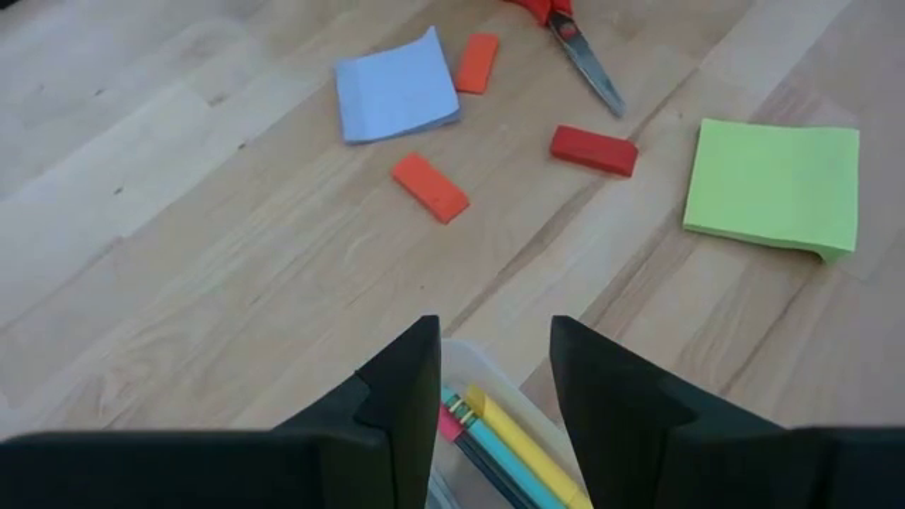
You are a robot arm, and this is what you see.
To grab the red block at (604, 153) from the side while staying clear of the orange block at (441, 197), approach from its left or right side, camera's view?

right

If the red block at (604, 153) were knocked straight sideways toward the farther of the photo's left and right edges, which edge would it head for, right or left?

left

